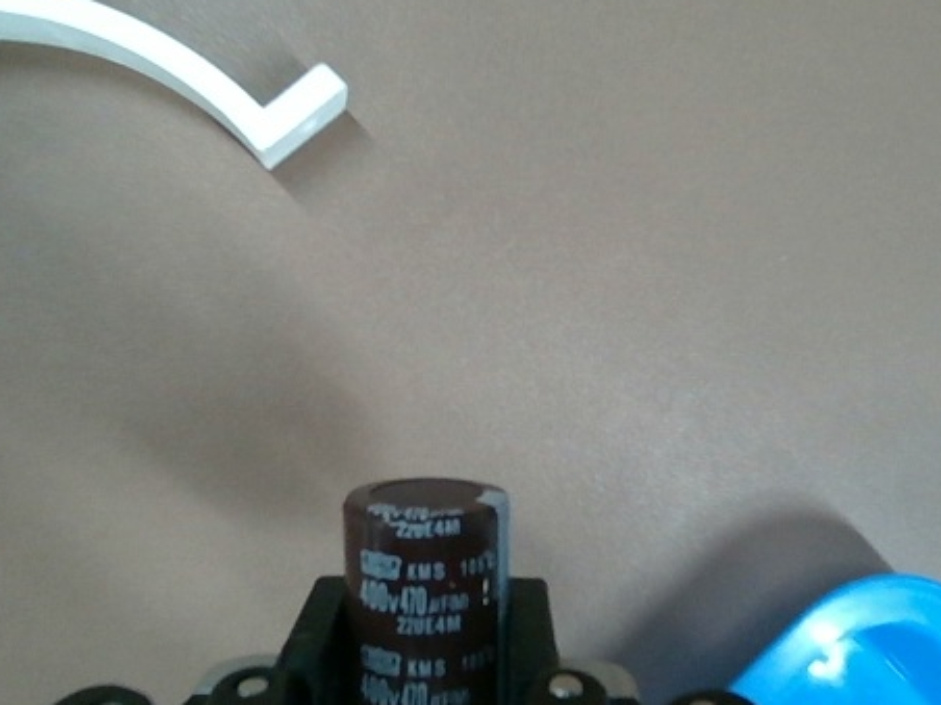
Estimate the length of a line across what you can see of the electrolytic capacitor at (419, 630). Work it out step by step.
True span ≈ 2.6 cm
Edge pixels: (351, 631), (505, 630)
Span in the image = √((505 - 351)² + (631 - 630)²) = 154 px
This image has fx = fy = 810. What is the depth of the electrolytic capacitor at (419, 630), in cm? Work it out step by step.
Distance from the camera = focal length × true span / span in the image = 810 × 2.6 / 154 = 13.7 cm
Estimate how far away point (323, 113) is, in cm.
19.0
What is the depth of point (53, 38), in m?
0.183
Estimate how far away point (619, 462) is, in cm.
22.9
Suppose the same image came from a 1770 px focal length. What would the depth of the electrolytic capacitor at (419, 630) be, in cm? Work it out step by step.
Distance from the camera = focal length × true span / span in the image = 1770 × 2.6 / 154 = 29.9 cm
